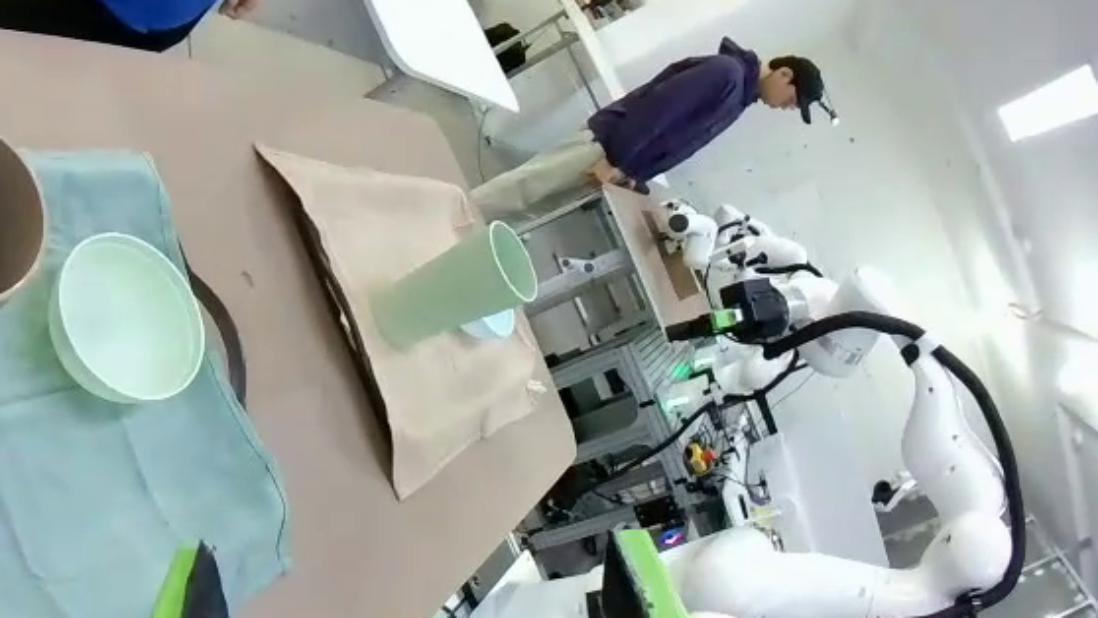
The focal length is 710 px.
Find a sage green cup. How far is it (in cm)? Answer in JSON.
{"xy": [481, 276], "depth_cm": 69.3}
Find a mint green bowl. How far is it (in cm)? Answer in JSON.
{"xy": [126, 325], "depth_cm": 44.6}
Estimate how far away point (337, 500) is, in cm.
60.5
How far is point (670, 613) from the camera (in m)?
0.112
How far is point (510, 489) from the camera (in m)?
0.881
